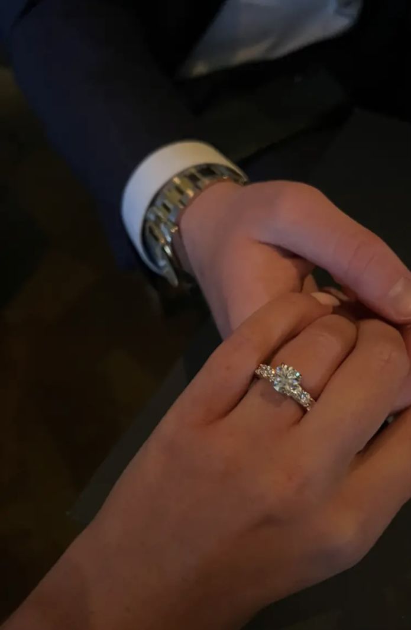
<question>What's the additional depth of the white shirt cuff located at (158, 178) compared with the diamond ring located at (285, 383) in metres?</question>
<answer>roughly 0.106 m</answer>
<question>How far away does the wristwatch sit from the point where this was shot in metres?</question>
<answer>roughly 0.460 m</answer>
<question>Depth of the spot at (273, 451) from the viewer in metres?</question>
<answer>roughly 0.342 m</answer>
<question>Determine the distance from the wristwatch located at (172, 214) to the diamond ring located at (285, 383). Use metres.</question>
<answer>roughly 0.134 m</answer>
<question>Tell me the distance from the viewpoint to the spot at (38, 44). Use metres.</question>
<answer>roughly 0.478 m</answer>
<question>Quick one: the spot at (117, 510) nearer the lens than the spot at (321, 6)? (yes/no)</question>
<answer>yes</answer>
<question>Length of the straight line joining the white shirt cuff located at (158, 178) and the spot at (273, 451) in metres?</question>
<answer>roughly 0.162 m</answer>
